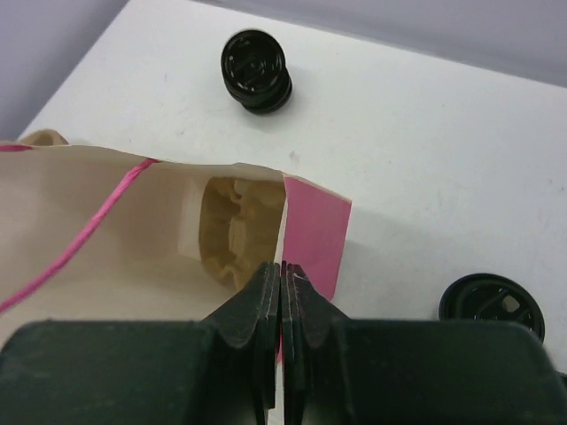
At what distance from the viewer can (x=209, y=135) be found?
565 mm

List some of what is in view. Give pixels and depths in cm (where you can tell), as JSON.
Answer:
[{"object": "brown cardboard carrier", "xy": [237, 228], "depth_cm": 29.8}, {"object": "cup", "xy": [256, 71], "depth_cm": 49.1}, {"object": "bag wall", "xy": [314, 232]}]

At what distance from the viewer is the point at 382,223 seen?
473mm

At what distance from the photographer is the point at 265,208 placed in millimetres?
281

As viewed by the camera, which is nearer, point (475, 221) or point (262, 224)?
point (262, 224)

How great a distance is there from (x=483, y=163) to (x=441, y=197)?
0.269 ft

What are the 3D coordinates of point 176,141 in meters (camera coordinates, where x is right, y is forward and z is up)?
(-0.172, 0.569, 0.115)

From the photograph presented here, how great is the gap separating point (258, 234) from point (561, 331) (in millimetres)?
377

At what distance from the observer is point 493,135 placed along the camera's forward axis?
0.502m

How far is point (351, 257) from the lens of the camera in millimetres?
461

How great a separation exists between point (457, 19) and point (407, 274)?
399 mm

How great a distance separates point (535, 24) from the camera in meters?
0.485

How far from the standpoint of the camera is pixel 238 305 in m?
0.093

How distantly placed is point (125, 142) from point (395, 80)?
457 mm

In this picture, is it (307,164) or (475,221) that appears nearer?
(475,221)

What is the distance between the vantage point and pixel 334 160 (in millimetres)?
519

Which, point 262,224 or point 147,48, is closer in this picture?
point 262,224

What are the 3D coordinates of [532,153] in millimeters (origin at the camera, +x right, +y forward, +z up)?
(351, 484, 81)
